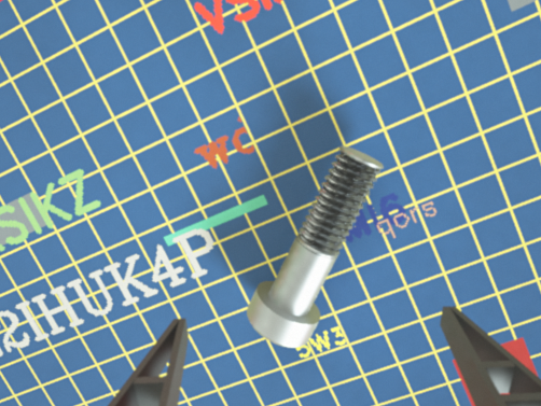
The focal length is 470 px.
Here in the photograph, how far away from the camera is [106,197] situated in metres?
0.178

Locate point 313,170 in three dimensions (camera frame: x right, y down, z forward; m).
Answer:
(0.015, -0.012, 0.167)

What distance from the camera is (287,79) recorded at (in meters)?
0.159

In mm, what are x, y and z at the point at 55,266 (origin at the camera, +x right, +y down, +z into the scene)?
(-86, 25, 188)

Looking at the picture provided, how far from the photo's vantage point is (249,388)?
0.636 ft

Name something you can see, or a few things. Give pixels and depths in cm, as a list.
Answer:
- bolt [314, 253]: 15.4 cm

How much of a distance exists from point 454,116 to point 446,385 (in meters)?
0.103

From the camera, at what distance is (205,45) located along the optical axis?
0.520ft

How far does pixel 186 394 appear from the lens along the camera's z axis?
0.198 metres

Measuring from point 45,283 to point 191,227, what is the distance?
2.63 inches

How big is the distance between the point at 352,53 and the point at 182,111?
63mm

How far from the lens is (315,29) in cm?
15.4

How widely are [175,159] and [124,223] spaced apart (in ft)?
0.108

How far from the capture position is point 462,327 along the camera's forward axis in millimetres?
121

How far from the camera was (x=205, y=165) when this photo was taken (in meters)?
0.170
